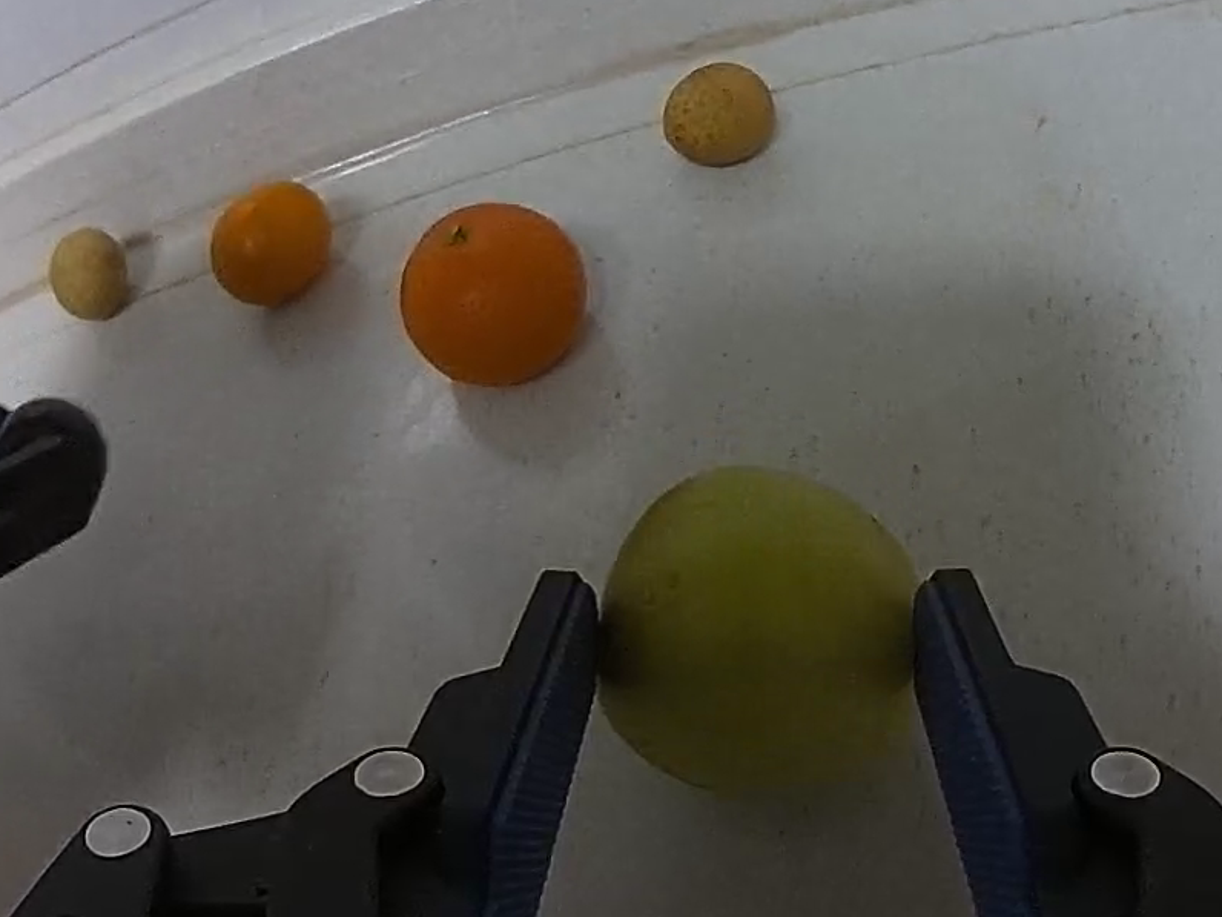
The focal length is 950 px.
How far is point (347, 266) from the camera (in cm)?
23.9
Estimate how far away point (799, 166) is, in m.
0.237
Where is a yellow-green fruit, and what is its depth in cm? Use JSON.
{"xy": [753, 596], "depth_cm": 10.1}
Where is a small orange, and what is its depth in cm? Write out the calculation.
Pixel: (496, 277)
Endpoints: (492, 203), (492, 386)
Size in the image = 386 - 203 = 183 px
Physical size ≈ 3.8 cm
Distance from the camera = focal length · physical size / size in the image = 950 · 3.8 / 183 = 19.7 cm
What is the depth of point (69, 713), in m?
0.160
